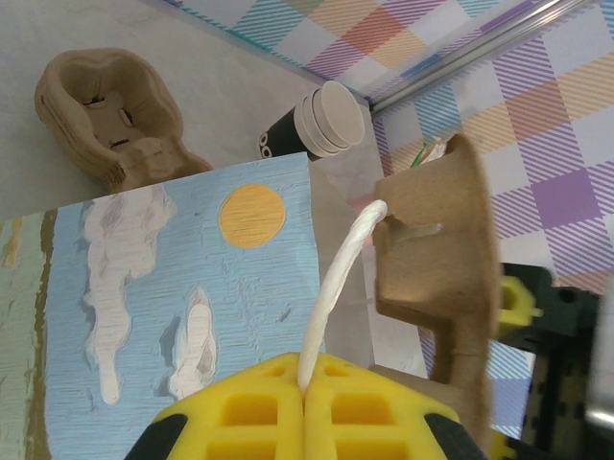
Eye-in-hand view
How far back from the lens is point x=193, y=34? 52.8cm.
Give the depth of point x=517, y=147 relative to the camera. 72.2cm.
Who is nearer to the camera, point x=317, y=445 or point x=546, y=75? Point x=317, y=445.
